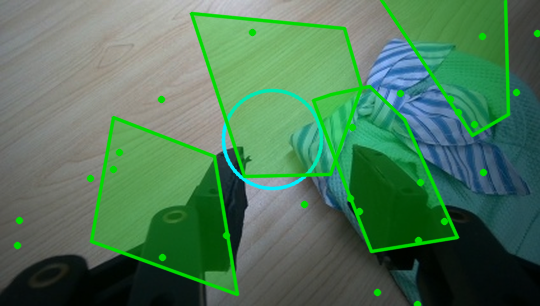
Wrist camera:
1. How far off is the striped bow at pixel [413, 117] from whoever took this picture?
~16.6 cm
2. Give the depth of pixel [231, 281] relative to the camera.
~15.9 cm
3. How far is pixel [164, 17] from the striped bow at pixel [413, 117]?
~20.1 cm
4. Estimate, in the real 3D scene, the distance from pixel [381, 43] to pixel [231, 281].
~20.0 cm
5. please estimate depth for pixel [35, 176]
~17.9 cm
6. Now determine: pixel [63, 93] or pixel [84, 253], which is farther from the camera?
pixel [63, 93]
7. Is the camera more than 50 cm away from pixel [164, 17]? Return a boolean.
false
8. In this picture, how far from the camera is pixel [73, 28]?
~21.8 cm
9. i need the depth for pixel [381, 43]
~21.4 cm
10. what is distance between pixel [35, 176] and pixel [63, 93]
~6.2 cm
